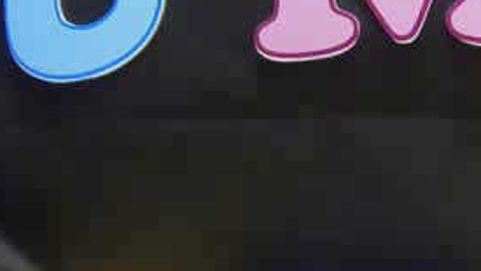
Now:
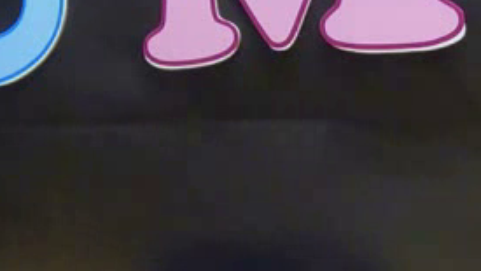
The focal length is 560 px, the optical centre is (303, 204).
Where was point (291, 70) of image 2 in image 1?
[411, 65]
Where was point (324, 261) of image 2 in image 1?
[443, 262]
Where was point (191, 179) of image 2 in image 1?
[303, 176]
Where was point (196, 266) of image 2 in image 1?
[305, 267]
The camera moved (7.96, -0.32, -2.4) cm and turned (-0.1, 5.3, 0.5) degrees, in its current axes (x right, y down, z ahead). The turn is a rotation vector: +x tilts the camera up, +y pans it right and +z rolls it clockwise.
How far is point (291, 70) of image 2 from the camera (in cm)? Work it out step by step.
Match in image 1: (411, 65)
Lens distortion: too large to triangulate
Depth by eye ≈ 63.4 cm
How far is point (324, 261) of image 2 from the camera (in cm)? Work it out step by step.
Match in image 1: (443, 262)
Lens distortion: too large to triangulate
Depth by eye ≈ 68.0 cm
